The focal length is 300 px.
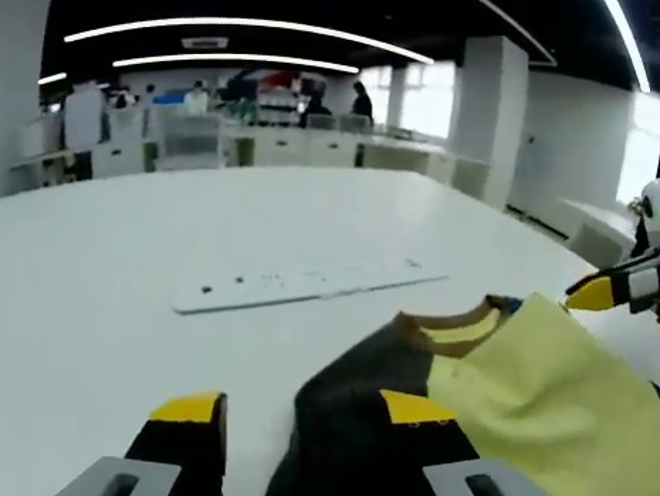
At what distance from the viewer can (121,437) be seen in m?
0.111

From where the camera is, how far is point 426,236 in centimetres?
44.8

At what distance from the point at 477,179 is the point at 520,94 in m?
1.655

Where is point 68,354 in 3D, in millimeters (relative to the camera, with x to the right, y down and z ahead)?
(-190, 76, 148)

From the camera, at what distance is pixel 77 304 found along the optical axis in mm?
198

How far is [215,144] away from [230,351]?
1.963 meters

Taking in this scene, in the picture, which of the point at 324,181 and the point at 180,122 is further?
the point at 180,122

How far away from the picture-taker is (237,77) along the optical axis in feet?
17.039

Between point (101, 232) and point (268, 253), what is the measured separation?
25.2 centimetres

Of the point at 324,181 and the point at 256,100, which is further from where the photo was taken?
the point at 256,100

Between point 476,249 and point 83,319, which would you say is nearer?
point 83,319

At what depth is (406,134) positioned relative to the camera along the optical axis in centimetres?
433.0

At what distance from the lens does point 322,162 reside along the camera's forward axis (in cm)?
223.6

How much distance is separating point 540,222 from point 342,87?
16.063ft

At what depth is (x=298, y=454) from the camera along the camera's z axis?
0.122m

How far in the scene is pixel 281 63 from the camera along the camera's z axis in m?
5.628

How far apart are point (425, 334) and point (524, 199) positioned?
509.8 centimetres

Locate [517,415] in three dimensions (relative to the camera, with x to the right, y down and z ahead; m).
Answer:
(0.105, 0.087, 0.121)

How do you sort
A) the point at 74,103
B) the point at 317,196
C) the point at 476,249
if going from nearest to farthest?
the point at 476,249
the point at 317,196
the point at 74,103

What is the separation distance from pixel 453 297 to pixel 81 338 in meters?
0.346

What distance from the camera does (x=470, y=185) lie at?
378.8 cm

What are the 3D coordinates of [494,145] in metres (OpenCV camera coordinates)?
(2.286, -1.418, 3.542)

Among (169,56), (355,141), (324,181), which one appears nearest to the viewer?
(324,181)
